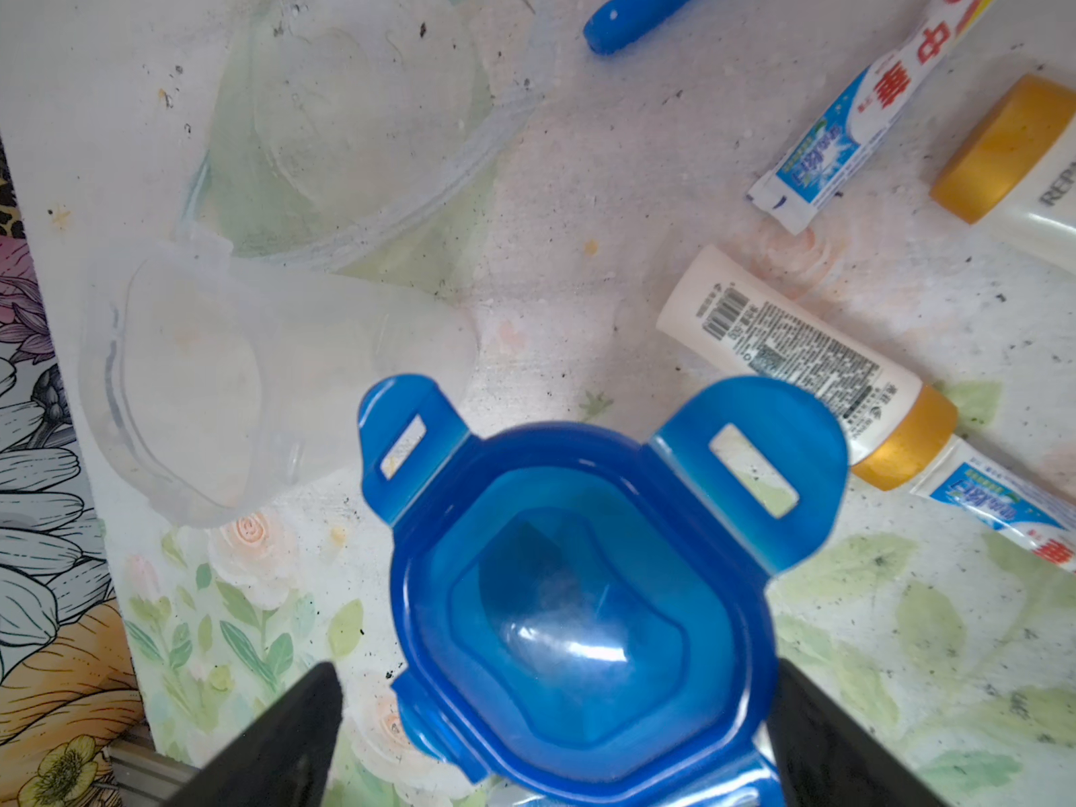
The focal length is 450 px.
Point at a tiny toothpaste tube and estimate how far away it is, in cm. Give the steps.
Position in the image: (840, 141)
Endpoints: (852, 83), (894, 121)
Size in the image = sqrt((894 - 852)**2 + (121 - 83)**2) = 57 px
True size ~ 2.1 cm
Depth = focal length * true size / size in the image = 450 * 2.1 / 57 = 16.6 cm
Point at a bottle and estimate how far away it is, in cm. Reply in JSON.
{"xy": [1056, 175], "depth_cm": 15.1}
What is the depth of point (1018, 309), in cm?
17.9
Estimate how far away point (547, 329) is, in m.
0.238
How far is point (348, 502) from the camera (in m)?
0.301
